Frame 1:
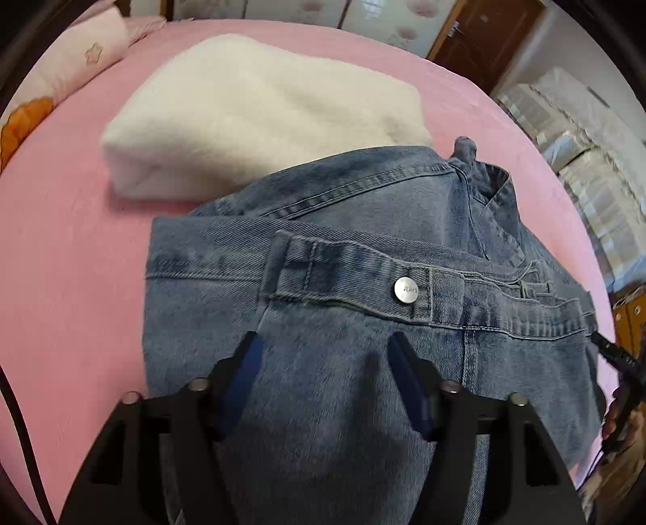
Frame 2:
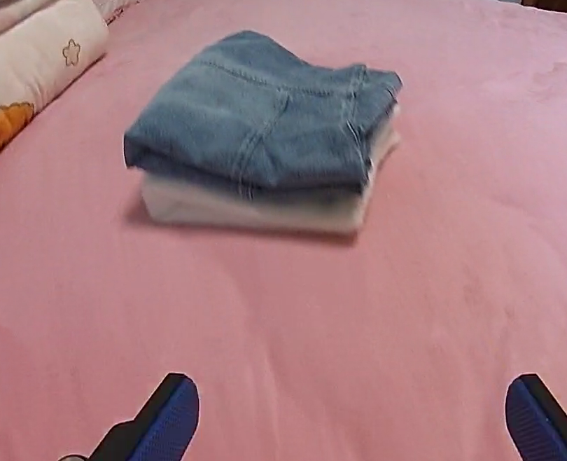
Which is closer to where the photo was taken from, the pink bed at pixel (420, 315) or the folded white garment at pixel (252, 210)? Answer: pink bed
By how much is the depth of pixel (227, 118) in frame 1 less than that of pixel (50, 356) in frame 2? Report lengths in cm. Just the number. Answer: 27.6
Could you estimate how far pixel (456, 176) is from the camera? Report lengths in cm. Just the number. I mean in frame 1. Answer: 16.8
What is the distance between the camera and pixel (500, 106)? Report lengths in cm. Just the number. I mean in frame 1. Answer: 111.1
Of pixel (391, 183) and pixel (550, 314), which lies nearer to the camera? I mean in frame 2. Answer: pixel (550, 314)
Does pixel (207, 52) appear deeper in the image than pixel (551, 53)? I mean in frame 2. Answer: no
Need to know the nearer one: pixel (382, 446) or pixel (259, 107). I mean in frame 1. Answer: pixel (382, 446)
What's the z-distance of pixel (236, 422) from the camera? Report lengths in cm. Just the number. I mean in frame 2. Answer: 33.6
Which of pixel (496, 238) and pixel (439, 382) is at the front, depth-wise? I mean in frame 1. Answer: pixel (439, 382)
